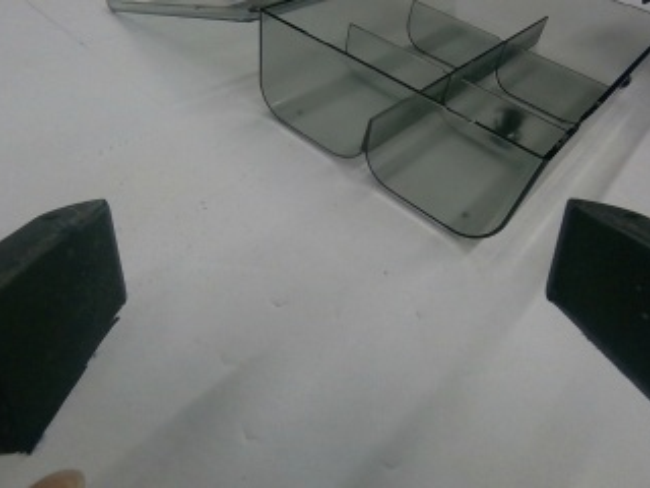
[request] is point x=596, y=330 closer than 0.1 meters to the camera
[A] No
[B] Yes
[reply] [B]
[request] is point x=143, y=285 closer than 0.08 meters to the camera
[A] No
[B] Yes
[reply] [A]
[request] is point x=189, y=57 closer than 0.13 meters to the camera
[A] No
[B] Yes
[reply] [A]
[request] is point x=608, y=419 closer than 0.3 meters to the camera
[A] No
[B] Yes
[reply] [B]
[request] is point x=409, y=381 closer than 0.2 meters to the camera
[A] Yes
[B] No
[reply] [A]
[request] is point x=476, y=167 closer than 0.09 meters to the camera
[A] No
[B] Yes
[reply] [A]
